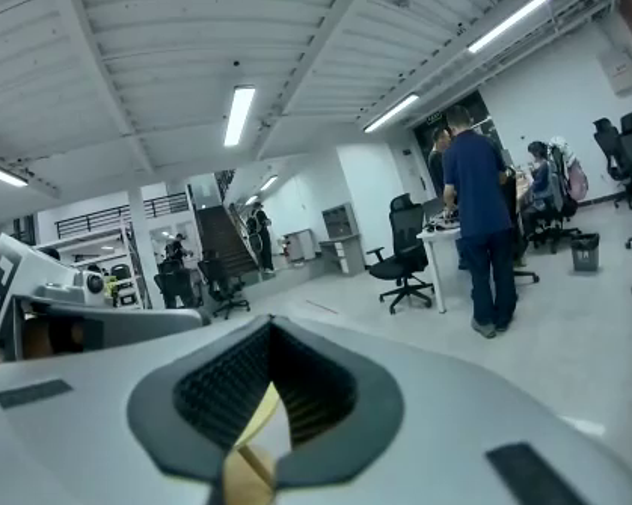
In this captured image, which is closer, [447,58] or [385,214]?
[447,58]

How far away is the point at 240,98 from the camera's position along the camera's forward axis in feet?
5.445

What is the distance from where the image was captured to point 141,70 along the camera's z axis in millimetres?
1177

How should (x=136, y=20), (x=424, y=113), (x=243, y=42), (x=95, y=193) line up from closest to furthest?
1. (x=136, y=20)
2. (x=243, y=42)
3. (x=95, y=193)
4. (x=424, y=113)

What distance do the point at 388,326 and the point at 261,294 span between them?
8.586 ft

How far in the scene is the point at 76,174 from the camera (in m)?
2.152

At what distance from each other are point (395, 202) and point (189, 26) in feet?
8.590

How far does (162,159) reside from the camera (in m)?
2.892

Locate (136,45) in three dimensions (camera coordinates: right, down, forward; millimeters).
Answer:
(-1310, -1518, 933)

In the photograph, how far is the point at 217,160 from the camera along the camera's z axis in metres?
3.566

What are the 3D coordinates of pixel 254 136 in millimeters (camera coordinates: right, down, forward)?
(-991, -1905, 3325)

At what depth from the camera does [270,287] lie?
4.199 m

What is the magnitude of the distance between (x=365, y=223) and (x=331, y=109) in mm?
2020

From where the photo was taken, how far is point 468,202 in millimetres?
1281

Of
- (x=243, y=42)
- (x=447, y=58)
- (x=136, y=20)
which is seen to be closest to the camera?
(x=136, y=20)

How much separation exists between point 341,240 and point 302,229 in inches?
63.10

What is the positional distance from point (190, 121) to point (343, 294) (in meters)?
3.081

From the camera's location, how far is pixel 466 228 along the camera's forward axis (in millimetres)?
1320

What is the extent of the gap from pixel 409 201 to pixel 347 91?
1.876m

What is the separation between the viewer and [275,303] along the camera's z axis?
144.18 inches

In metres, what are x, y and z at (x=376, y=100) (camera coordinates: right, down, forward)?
(1.123, -2.538, 3.351)

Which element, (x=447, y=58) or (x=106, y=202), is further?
(x=106, y=202)

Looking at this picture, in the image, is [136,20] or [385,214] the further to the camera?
[385,214]
